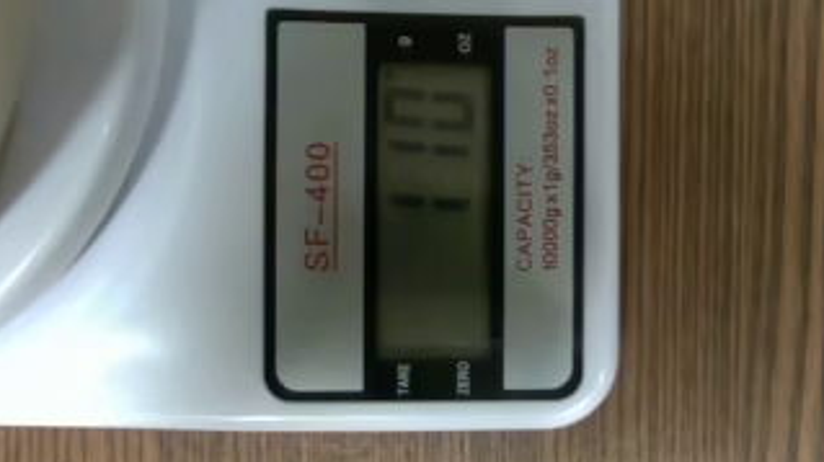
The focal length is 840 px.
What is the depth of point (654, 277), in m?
0.164
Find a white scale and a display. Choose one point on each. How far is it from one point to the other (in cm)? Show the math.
White scale: pixel (288, 238), depth ≈ 14.6 cm
Display: pixel (435, 223), depth ≈ 14.7 cm
Offset across the image ≈ 2.6 cm
Depth offset = 14.7 − 14.6 = 0.1 cm
Total distance = √(offset across the image² + depth offset²) = √(2.6² + 0.1²) = 2.6 cm
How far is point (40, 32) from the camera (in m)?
0.129
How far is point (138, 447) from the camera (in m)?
0.168
